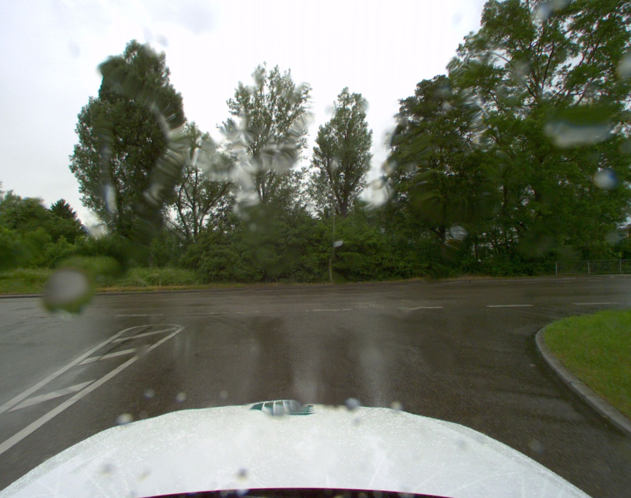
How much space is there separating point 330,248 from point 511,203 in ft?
41.4

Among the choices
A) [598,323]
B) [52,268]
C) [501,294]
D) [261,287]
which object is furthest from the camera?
[52,268]

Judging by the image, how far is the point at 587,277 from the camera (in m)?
24.9

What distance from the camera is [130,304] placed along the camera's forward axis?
14.4m

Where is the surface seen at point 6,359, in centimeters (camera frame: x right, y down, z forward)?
(-524, 185, 561)

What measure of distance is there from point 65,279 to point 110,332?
62.4 feet

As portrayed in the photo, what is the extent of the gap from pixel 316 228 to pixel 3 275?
22039 millimetres

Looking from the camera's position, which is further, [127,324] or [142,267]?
[142,267]

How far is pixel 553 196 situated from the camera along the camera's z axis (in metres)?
29.7

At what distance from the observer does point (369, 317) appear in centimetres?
995

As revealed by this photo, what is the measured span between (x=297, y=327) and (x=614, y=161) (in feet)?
95.7

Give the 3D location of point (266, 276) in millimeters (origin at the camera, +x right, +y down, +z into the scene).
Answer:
(-3331, 1812, 23962)

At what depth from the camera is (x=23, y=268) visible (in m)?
28.1

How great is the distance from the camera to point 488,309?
458 inches

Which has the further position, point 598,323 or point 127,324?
point 127,324

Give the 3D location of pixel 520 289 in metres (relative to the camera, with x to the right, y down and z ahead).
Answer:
(9.32, 1.89, 17.86)

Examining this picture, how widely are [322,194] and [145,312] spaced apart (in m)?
23.2

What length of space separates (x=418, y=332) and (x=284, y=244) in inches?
692

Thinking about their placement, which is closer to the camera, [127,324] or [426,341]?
[426,341]

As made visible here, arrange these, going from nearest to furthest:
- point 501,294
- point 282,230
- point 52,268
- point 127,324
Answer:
point 127,324, point 501,294, point 282,230, point 52,268

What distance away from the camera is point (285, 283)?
23.8 meters

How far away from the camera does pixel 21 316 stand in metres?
11.1

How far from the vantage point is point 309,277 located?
24.6m
